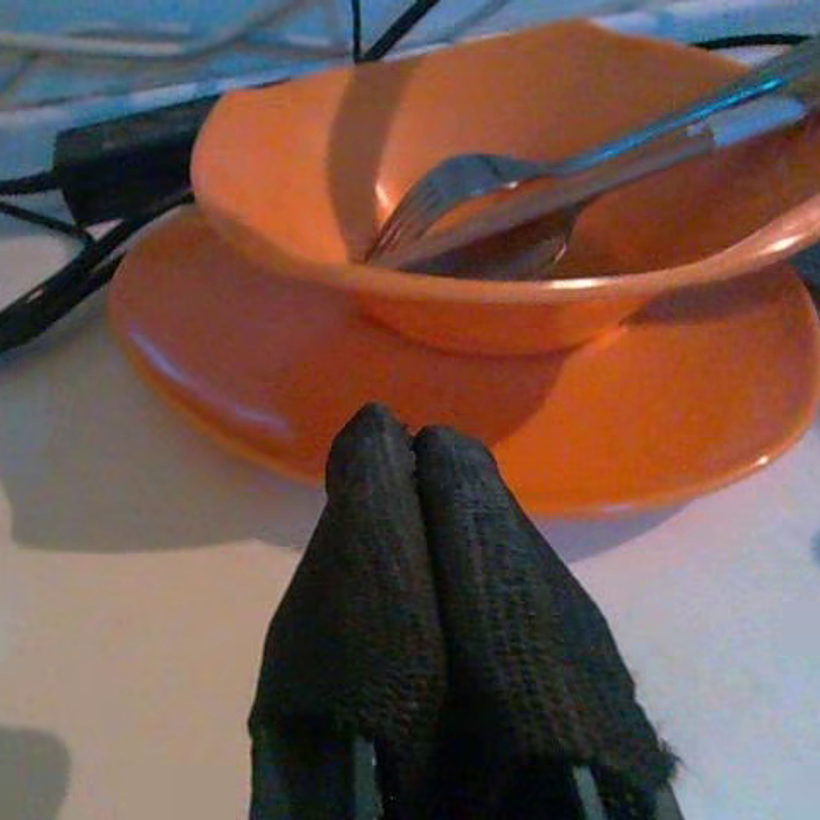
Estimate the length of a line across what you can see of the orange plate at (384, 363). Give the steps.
Physical span ≈ 19.5 cm
Edges: (121, 339), (817, 404)
Span in the image = √((817 − 121)² + (404 − 339)²) = 699 px
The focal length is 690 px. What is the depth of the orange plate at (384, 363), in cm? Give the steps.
Distance = focal length × physical span ÷ span in the image = 690 × 19.5 ÷ 699 = 19.2 cm
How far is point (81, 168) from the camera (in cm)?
31.3
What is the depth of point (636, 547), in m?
0.17
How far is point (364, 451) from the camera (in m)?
0.08
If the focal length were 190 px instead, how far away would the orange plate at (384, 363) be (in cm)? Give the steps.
Distance = focal length × physical span ÷ span in the image = 190 × 19.5 ÷ 699 = 5.3 cm
